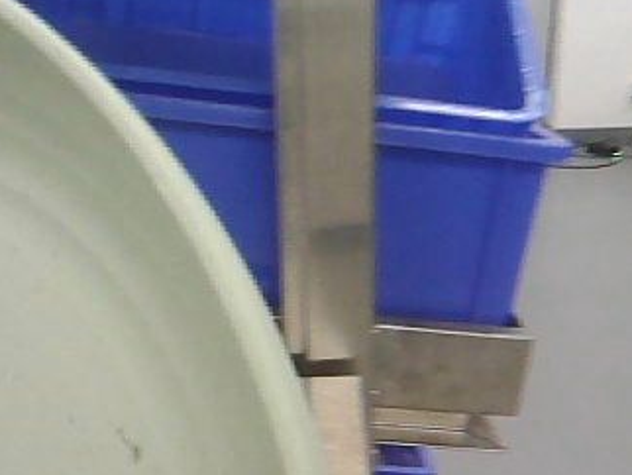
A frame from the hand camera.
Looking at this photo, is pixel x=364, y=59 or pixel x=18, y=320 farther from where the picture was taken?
That's pixel x=364, y=59.

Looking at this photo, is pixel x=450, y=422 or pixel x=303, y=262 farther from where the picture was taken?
That's pixel x=450, y=422.

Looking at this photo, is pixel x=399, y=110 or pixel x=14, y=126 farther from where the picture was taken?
That's pixel x=399, y=110.

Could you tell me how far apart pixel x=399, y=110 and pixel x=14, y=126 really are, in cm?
53.7 centimetres or so.

